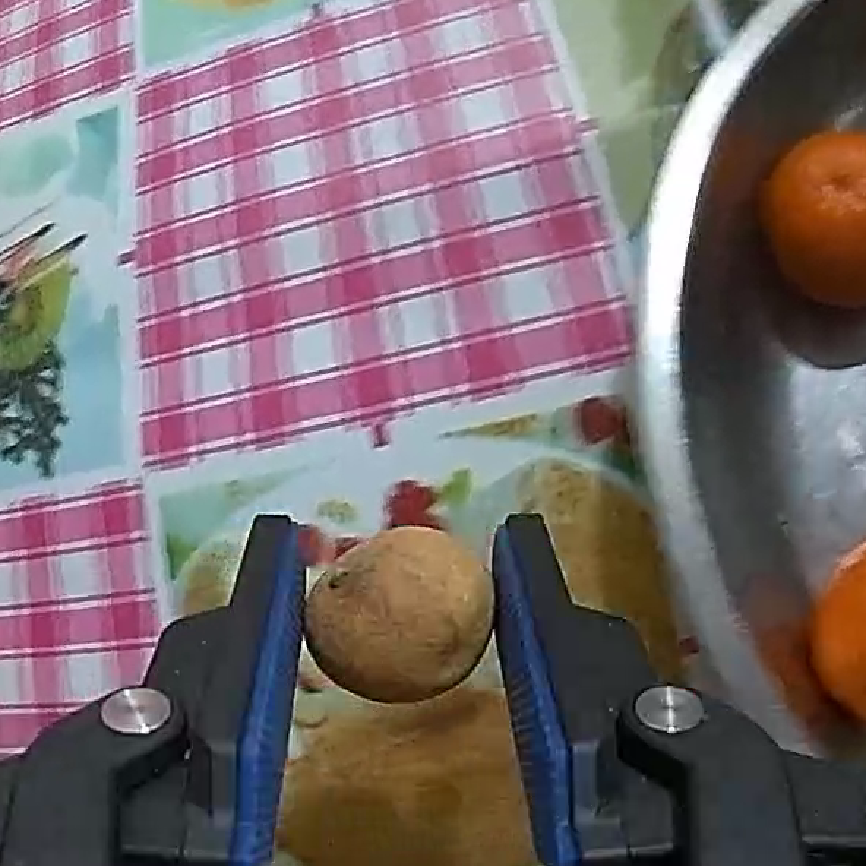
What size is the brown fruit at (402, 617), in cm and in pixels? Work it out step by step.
True size ~ 2.3 cm
Opposite edges: (340, 555), (462, 677)
Apparent size = sqrt((462 - 340)**2 + (677 - 555)**2) = 173 px
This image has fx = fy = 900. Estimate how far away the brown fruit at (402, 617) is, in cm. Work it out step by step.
Distance from the camera = focal length * true size / apparent size = 900 * 2.3 / 173 = 12.0 cm
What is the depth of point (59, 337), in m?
0.239
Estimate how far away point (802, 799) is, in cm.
7.0
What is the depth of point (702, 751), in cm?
7.1
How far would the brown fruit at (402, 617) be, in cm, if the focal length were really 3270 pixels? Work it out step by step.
Distance from the camera = focal length * true size / apparent size = 3270 * 2.3 / 173 = 43.5 cm
